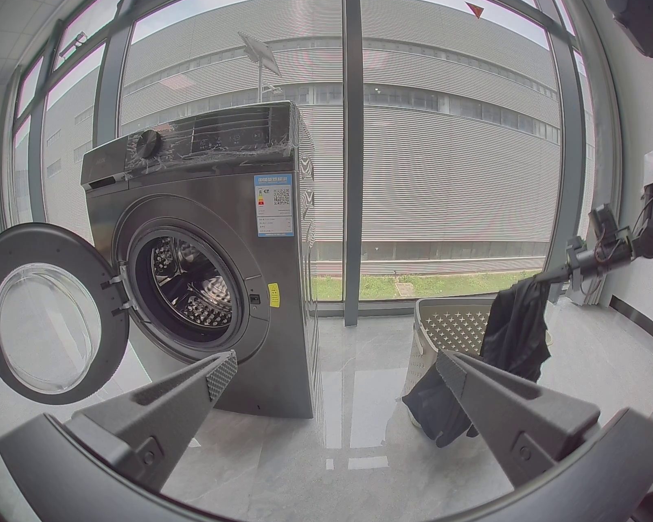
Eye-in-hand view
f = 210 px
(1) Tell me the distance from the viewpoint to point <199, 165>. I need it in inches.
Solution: Approximately 12.8 in
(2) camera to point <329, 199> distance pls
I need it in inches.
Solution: Approximately 38.0 in
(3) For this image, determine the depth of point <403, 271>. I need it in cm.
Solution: Approximately 112.3 cm
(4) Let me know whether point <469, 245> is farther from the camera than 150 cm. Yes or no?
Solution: No
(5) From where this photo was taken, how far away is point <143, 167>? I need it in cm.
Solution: Approximately 32.1 cm
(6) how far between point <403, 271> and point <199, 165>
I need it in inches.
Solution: Approximately 41.6 in
